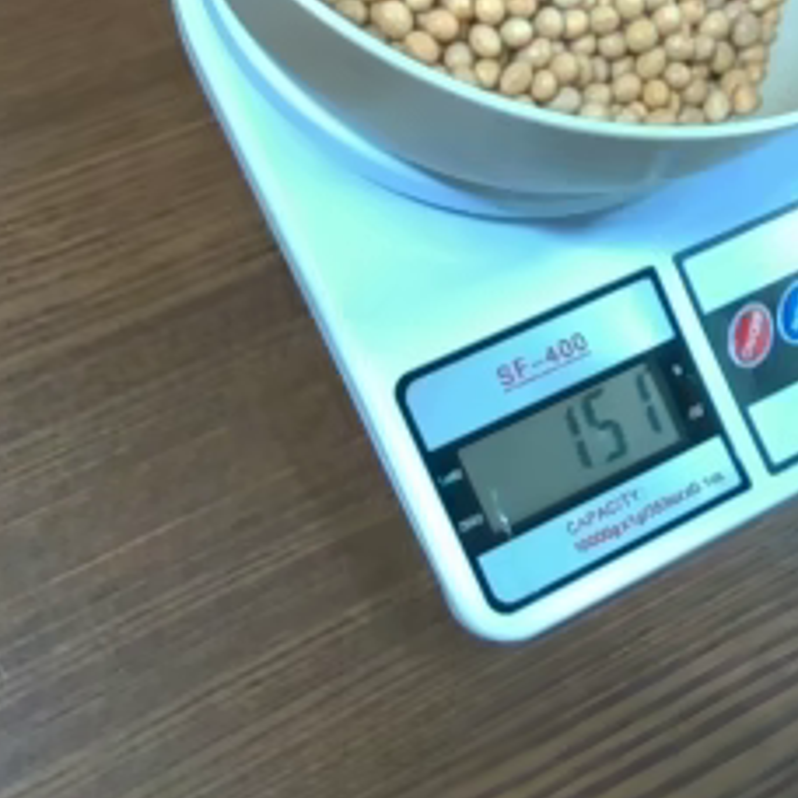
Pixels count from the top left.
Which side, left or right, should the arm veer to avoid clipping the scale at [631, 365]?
Left.

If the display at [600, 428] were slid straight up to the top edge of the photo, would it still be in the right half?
Yes.

